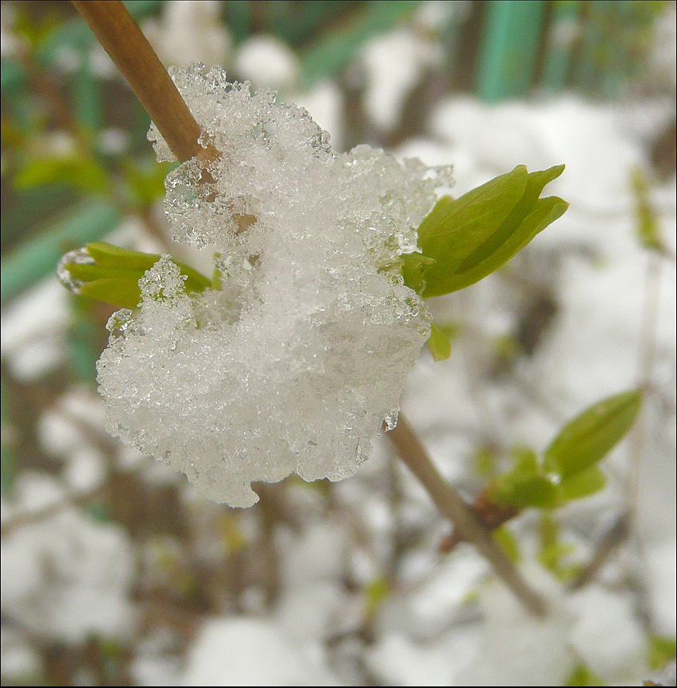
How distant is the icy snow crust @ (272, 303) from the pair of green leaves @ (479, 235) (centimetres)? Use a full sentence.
The distance separating the pair of green leaves @ (479, 235) and the icy snow crust @ (272, 303) is roughly 2.5 cm.
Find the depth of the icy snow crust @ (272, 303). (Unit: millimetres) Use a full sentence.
Relative to the camera, the icy snow crust @ (272, 303) sits at a depth of 105 mm.
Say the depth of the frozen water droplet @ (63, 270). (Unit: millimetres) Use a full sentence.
The camera is separated from the frozen water droplet @ (63, 270) by 114 mm.
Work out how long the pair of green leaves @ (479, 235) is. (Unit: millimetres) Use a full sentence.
Measured along its longest side, the pair of green leaves @ (479, 235) is about 22 mm.
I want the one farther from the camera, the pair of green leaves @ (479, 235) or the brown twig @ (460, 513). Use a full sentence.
In this photo, of the pair of green leaves @ (479, 235) and the brown twig @ (460, 513), the more distant one is the brown twig.
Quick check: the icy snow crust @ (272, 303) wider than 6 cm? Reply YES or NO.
NO.
